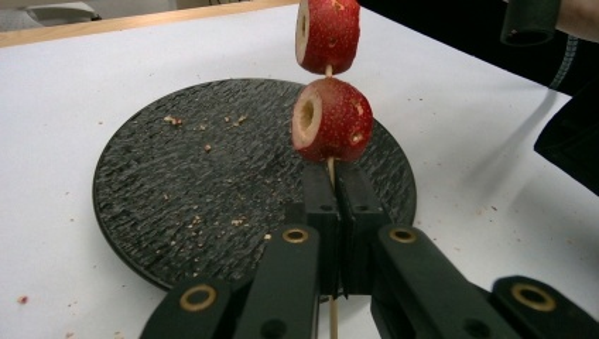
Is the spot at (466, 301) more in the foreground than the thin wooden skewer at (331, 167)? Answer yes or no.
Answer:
Yes.
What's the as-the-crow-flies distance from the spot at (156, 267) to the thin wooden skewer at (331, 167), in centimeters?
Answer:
10.4 cm.
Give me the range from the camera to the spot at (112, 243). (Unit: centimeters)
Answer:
15.2 cm.
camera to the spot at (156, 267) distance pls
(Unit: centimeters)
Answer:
14.8 cm.
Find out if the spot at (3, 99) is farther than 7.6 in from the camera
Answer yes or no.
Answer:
Yes.
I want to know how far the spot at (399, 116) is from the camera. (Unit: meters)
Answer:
0.312 m.
